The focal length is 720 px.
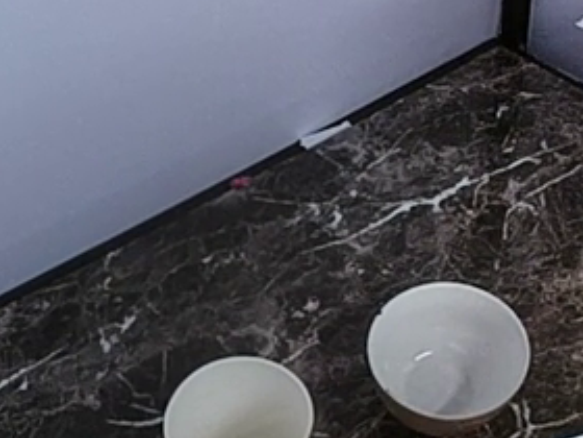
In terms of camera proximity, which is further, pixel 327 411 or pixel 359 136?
pixel 359 136

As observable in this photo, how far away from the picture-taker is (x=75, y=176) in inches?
24.89

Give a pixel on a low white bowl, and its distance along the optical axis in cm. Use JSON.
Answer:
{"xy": [448, 355], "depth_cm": 53.5}

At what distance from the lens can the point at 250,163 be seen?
0.765 metres

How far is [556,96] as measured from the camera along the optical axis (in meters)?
0.802

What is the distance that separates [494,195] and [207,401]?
38.8cm

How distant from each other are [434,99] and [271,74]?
0.688 feet

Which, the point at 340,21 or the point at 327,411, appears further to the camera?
the point at 340,21

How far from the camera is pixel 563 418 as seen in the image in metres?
0.511

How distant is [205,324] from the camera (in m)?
0.598

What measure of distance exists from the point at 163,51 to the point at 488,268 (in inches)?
13.69

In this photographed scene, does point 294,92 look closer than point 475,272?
No

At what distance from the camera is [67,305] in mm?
618

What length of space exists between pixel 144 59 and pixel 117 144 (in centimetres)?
8.6

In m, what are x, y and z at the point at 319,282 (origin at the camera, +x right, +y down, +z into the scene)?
(0.025, 0.055, 0.623)

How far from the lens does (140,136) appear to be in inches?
25.77

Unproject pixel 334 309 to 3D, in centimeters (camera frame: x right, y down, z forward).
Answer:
(3.7, 7.6, 60.2)

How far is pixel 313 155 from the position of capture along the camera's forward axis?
0.751 metres
